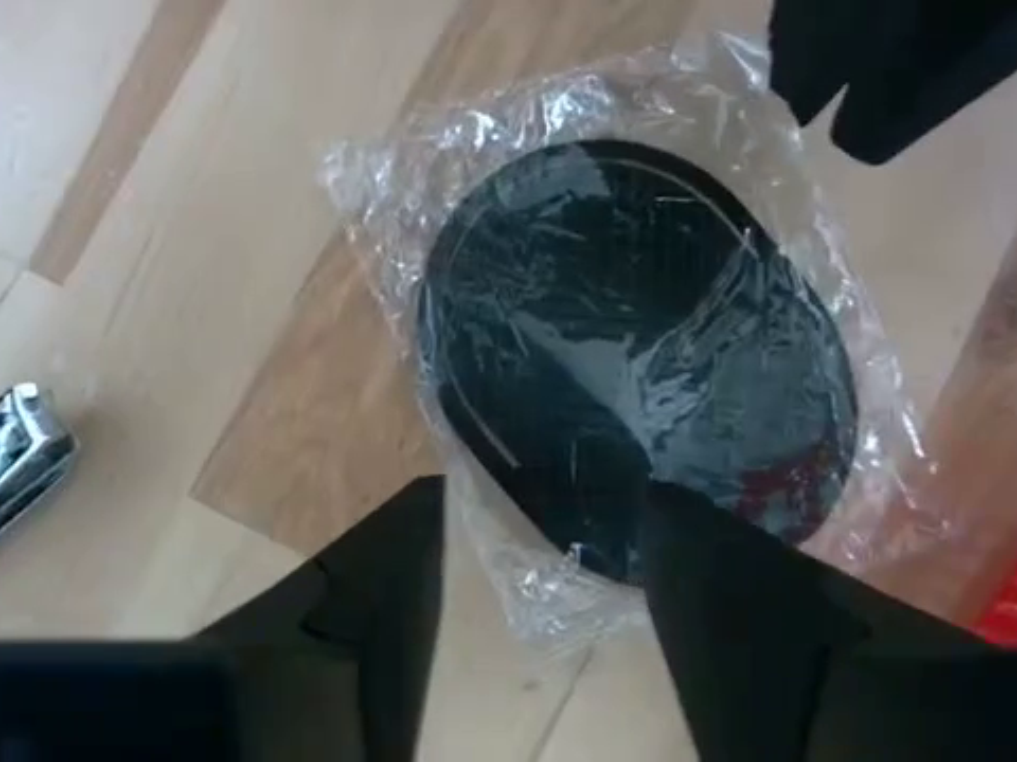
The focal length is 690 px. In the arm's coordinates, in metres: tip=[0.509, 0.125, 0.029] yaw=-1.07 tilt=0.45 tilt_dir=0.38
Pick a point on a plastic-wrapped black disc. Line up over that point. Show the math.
Plastic-wrapped black disc: pixel (634, 356)
Where the gripper would land: (521, 489)
Error right in the image ≈ 0.023 m
Error up in the image ≈ 0.027 m
Image right, in the arm's axes = (cos(yaw), sin(yaw)) = (cos(-1.07), sin(-1.07)) = (0.480, -0.877)
Image up, in the arm's axes = (-sin(yaw), cos(yaw)) = (0.877, 0.480)
Move = error right × image right + error up × image up = 0.023 × (0.480, -0.877) + 0.027 × (0.877, 0.480) = (0.035, -0.007) m
New position = tip + move = (0.509, 0.125) + (0.035, -0.007) = (0.544, 0.118) m
Distance to move = √(0.035² + (-0.007)²) = 0.036 m
Lined up to begin with (within 0.02 m)? 0.036 ≥ 0.02, so no
